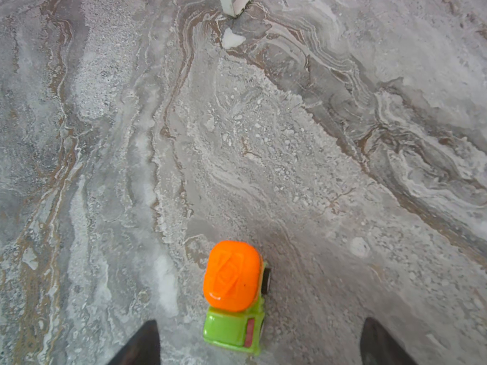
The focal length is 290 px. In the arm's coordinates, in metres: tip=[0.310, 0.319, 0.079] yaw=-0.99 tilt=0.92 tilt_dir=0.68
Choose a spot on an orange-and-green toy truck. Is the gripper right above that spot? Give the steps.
Orange-and-green toy truck: pixel (237, 273)
Spot straight below the gripper: (273, 330)
Offset right in the picture ≈ -0.013 m
Offset up in the picture ≈ 0.022 m
Picture right, in the arm's axes = (cos(yaw), sin(yaw)) = (cos(-0.99), sin(-0.99)) = (0.549, -0.836)
Picture up, in the arm's axes = (-sin(yaw), cos(yaw)) = (0.836, 0.549)
Move = offset right × picture right + offset up × picture up = -0.013 × (0.549, -0.836) + 0.022 × (0.836, 0.549) = (0.011, 0.023) m
Target = tip + move = (0.310, 0.319) + (0.011, 0.023) = (0.321, 0.342) m
Length of the move = √(0.011² + 0.023²) = 0.025 m
Lined up (within 0.02 m)? 0.025 ≥ 0.02, so no
